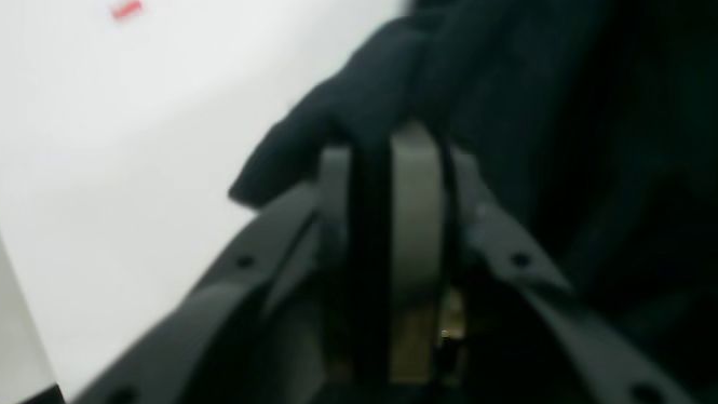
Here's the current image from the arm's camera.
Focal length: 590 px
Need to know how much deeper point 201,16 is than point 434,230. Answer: 18.4 cm
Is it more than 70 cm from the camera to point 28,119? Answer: no
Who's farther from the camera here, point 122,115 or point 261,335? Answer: point 122,115
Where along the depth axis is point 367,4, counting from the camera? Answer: 23.4 cm
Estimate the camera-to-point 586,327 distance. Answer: 6.9 cm
